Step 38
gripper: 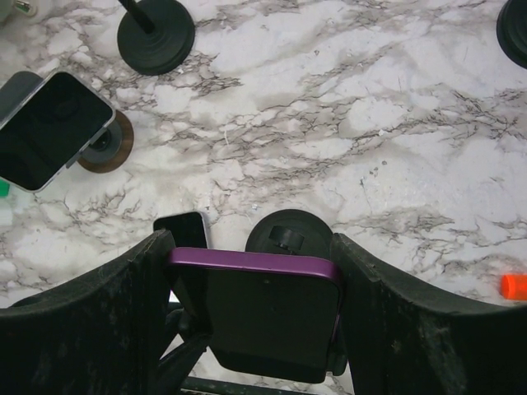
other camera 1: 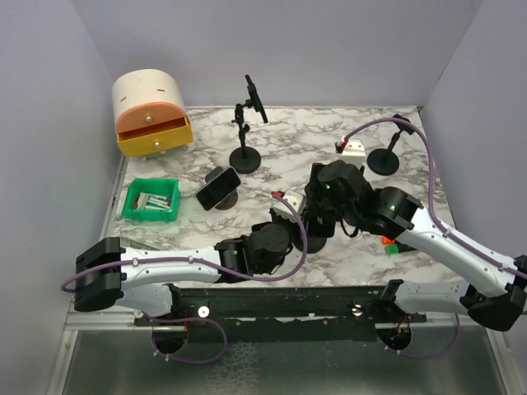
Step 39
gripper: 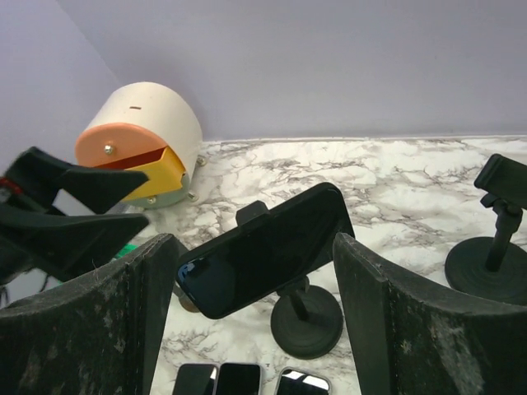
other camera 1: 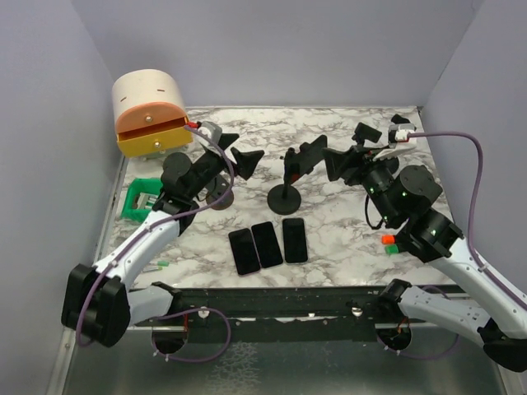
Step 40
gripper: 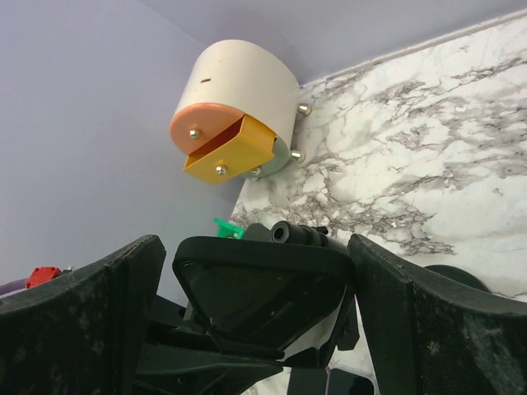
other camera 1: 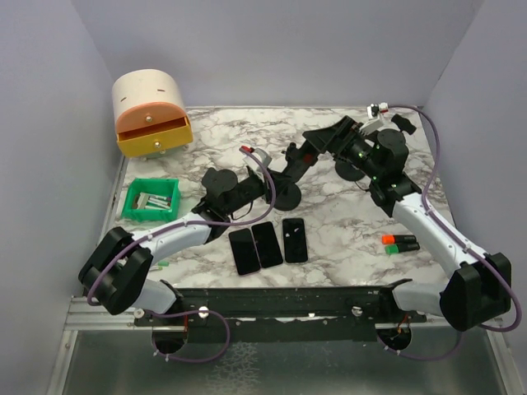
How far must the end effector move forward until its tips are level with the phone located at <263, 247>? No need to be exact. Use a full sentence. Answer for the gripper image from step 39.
The approach depth from the fingertips to the phone located at <263, 247> is about 6 cm.

